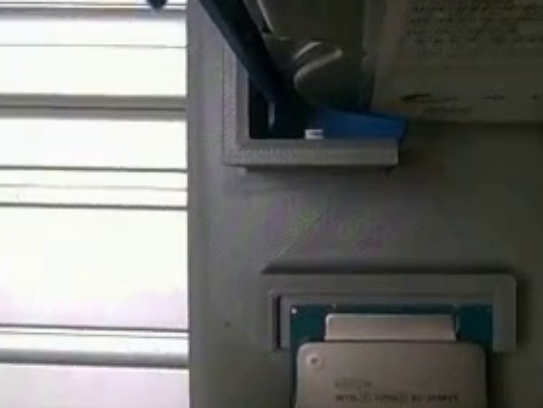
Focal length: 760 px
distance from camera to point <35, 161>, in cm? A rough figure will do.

Approximately 19 centimetres

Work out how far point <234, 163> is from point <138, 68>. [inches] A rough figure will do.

Approximately 2 inches

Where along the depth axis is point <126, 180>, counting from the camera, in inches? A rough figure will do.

Approximately 7 inches

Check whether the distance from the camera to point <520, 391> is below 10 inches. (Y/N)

Y

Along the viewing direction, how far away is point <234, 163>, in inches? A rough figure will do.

Approximately 6 inches

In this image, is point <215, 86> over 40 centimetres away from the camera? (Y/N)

N

